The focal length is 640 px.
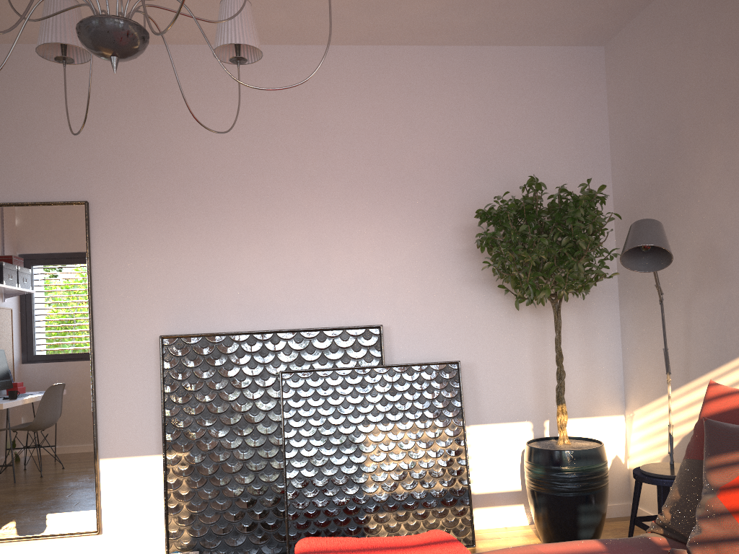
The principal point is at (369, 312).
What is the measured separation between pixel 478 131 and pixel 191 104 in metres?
1.70

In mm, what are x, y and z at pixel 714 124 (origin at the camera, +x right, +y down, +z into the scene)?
(1619, -882, 3002)

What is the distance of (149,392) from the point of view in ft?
11.8

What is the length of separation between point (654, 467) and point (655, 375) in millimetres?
704

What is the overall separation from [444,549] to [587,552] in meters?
0.45

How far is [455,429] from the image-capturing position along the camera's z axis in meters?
3.59

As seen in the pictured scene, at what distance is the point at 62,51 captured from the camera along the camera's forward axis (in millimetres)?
2018

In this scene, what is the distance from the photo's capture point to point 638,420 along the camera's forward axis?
3.79 meters

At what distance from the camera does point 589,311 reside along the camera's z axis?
393 cm

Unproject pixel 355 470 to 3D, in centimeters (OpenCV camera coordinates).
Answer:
(-8, 87, 350)

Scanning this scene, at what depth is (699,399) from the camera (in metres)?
3.20

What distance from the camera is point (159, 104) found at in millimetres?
3660

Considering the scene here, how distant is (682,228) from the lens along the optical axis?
3.28 meters

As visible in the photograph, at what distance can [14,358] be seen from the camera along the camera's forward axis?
11.5ft

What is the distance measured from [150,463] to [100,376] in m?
0.56

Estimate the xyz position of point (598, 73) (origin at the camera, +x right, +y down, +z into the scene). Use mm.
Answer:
(1427, -1484, 3979)

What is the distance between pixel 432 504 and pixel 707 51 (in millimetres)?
2659

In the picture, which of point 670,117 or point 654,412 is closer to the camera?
point 670,117

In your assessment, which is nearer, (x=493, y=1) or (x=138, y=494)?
(x=493, y=1)

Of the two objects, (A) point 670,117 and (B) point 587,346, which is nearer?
(A) point 670,117

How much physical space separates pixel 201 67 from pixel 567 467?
9.87 ft
